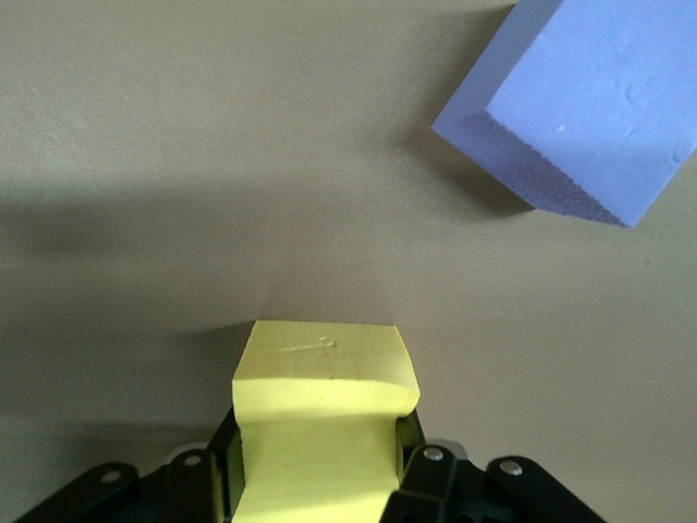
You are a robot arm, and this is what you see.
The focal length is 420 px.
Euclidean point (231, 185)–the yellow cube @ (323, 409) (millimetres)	97
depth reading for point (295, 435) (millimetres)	134
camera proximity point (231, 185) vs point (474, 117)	point (474, 117)
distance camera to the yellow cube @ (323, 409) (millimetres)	134
